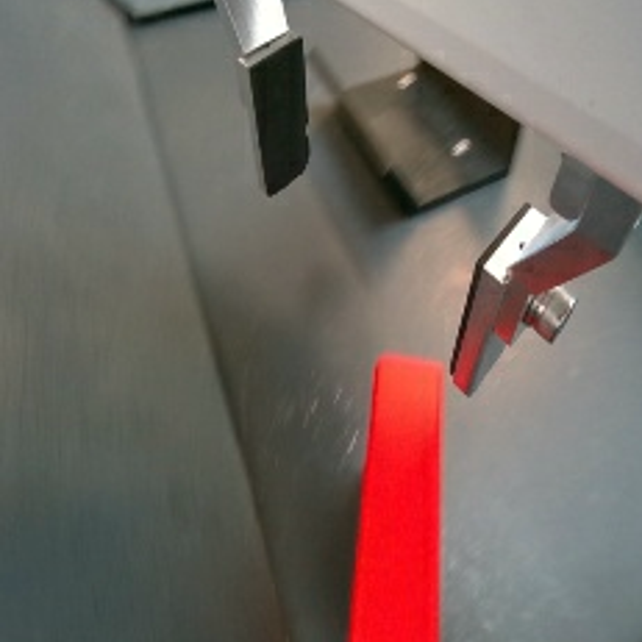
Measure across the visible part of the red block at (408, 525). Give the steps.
Physical size: about 2.3 cm
Edges: (359, 525), (437, 526)
Size in the image = sqrt((437 - 359)^2 + (526 - 525)^2) = 78 px
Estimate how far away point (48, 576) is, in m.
0.120
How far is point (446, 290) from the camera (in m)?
0.258
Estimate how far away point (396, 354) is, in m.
0.237
